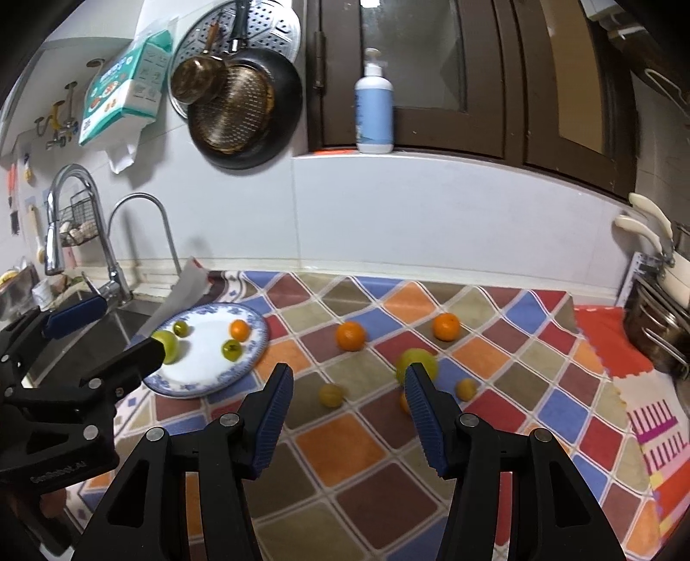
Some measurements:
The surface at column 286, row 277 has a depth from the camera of 0.477 m.
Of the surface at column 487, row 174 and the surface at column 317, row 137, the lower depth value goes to the surface at column 487, row 174.
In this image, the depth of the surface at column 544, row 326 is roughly 0.382 m.
